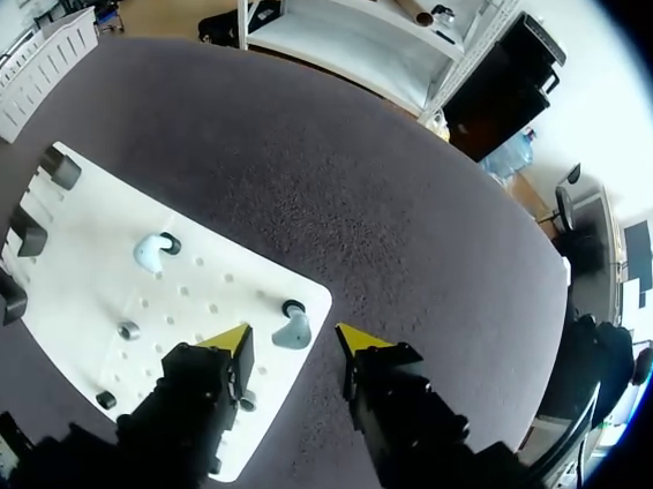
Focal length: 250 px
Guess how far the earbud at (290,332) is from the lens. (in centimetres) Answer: 10 cm.
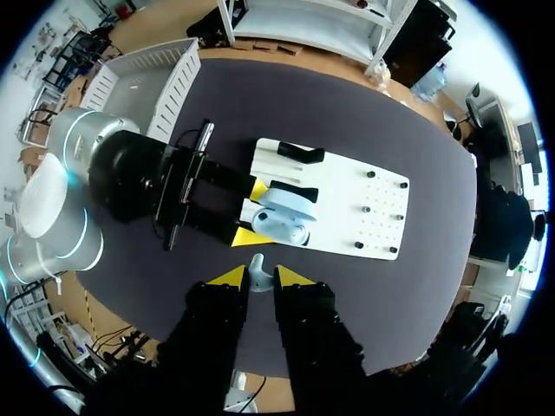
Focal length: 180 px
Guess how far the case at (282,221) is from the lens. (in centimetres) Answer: 15 cm.
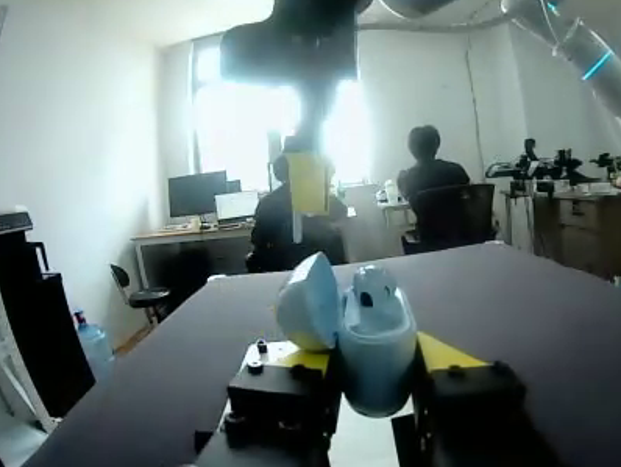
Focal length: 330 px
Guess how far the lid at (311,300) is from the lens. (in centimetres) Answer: 10 cm.
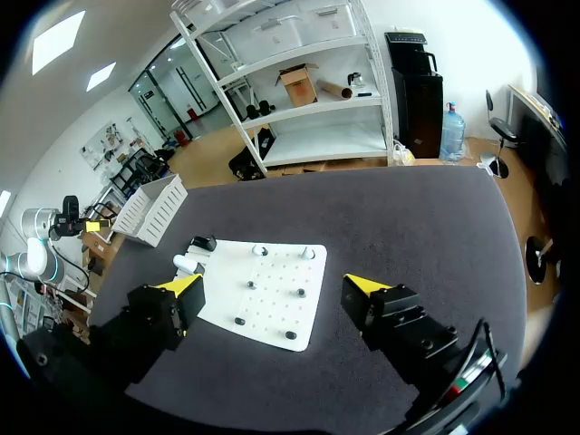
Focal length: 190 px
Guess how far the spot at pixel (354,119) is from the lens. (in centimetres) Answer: 156 cm.
